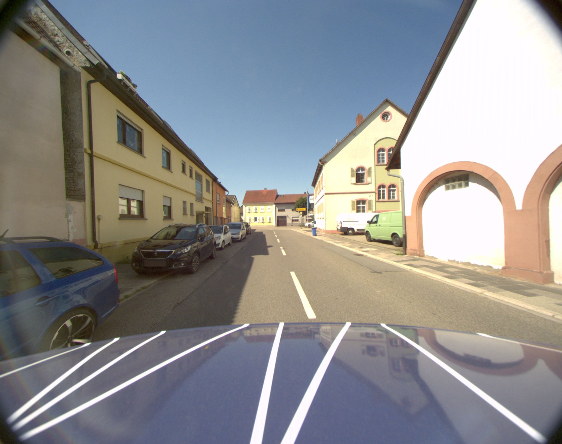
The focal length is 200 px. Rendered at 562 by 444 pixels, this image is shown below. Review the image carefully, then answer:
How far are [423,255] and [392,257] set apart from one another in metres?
1.14

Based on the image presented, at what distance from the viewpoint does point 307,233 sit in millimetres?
25513

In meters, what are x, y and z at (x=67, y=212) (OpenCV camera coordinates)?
(-6.40, -0.34, 5.89)

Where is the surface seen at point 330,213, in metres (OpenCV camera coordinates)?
(5.47, -1.20, 22.25)

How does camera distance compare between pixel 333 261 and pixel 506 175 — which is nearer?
pixel 506 175

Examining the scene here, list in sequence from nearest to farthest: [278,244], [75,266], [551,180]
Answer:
1. [75,266]
2. [551,180]
3. [278,244]

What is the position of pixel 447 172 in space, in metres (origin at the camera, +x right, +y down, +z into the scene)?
(5.29, -1.64, 6.29)

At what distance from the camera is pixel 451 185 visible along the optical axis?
6.43 metres

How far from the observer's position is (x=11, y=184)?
15.0ft

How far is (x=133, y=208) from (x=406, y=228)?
39.5 feet

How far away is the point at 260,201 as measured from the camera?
2327 inches

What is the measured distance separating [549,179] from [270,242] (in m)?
13.8

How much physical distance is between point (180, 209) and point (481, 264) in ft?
50.1

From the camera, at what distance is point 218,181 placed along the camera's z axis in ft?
75.9

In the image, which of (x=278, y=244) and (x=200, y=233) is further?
(x=278, y=244)

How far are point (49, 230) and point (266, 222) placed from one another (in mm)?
53779

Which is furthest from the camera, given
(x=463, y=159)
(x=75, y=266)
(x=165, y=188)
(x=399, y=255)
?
(x=165, y=188)

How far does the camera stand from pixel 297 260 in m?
8.36

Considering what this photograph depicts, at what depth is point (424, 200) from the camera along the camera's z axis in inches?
292

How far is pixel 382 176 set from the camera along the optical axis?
21760mm

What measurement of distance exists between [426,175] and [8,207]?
38.8ft

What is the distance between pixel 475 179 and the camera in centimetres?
572

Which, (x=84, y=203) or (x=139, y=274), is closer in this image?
(x=139, y=274)
